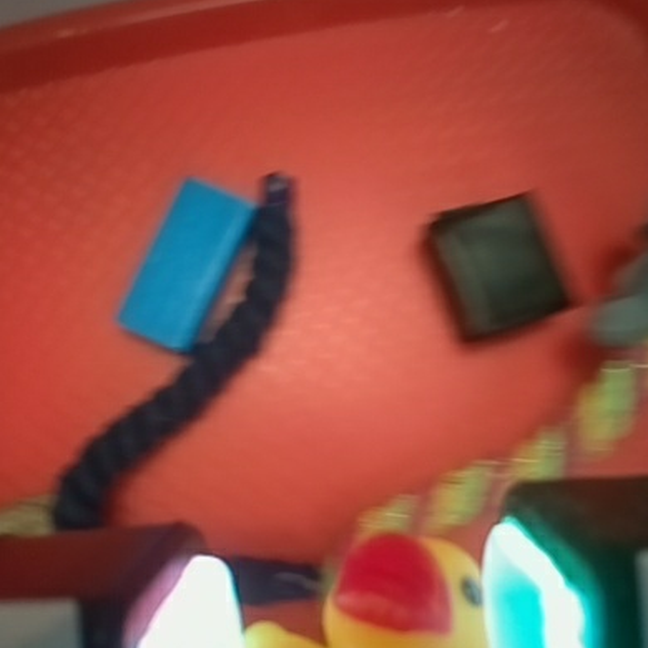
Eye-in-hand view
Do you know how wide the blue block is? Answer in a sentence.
The blue block has a width of 0.033 meters.
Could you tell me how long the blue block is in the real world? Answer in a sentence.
End to end, the blue block spans about 0.068 meters.
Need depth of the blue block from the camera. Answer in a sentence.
The range from the camera to the blue block is 0.216 meters.
